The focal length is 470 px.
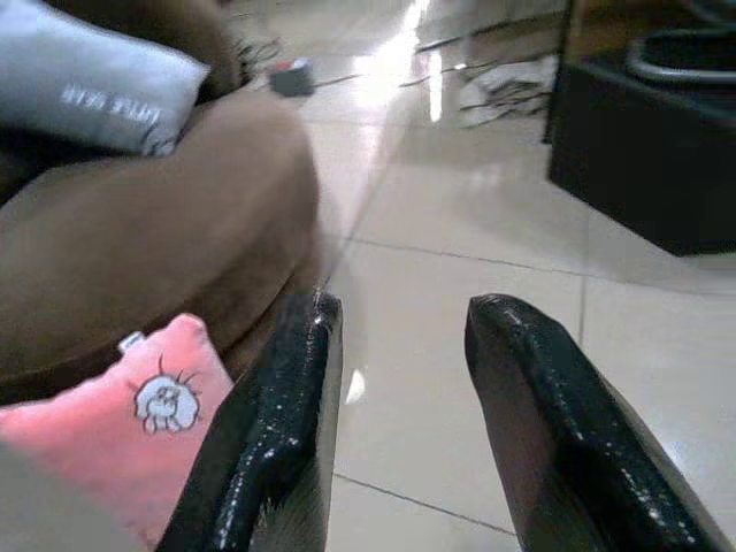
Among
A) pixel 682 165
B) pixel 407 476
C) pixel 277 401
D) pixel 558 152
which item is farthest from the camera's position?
pixel 558 152

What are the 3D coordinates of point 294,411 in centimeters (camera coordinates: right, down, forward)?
(-0.9, 1.8, 5.9)

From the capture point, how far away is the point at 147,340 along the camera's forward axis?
0.537m

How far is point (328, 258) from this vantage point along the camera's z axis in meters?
1.065

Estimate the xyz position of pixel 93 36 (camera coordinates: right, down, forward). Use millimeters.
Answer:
(-449, -389, 761)

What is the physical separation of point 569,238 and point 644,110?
0.921 feet

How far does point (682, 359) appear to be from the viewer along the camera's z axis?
2.615 feet

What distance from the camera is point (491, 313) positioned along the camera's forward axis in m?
0.086

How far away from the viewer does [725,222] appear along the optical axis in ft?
2.910

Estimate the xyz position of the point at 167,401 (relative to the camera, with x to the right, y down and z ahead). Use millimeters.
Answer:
(-225, 145, 524)

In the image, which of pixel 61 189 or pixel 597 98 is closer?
pixel 61 189

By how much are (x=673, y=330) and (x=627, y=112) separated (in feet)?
1.376

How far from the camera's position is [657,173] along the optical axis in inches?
35.15

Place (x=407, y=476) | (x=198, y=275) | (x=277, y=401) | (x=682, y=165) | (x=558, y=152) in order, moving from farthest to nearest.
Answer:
(x=558, y=152) → (x=682, y=165) → (x=407, y=476) → (x=198, y=275) → (x=277, y=401)

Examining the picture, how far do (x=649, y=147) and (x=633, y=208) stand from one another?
0.137 meters

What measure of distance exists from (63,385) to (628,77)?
3.465ft

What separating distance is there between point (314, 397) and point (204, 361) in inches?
21.14

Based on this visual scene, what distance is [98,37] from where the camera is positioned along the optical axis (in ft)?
2.503

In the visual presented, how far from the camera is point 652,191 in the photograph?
0.916m

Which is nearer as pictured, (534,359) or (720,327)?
(534,359)

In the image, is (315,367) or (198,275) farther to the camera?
(198,275)

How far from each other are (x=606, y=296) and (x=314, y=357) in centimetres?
94.8

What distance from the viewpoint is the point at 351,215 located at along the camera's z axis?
116.2 cm
